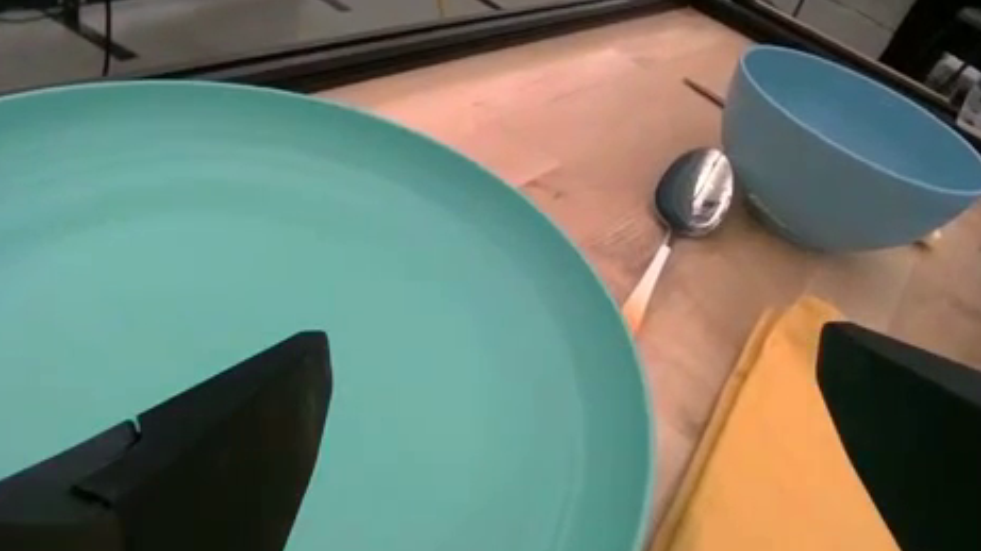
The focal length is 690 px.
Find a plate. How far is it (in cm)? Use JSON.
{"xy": [90, 235], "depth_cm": 24.5}
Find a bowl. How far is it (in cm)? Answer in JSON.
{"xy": [862, 175], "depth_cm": 33.4}
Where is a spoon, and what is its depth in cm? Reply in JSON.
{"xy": [696, 179], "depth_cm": 37.9}
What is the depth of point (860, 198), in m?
0.344
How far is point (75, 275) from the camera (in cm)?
23.1
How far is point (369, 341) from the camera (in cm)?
25.0
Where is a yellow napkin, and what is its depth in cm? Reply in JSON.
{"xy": [771, 532], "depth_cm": 23.9}
